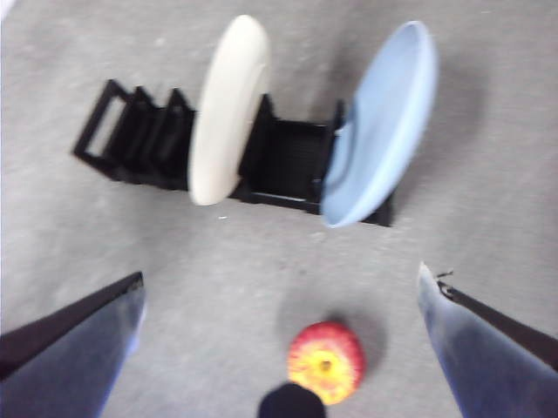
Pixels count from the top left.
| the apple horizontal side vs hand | right |
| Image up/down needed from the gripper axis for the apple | down |
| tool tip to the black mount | 0.375 metres |
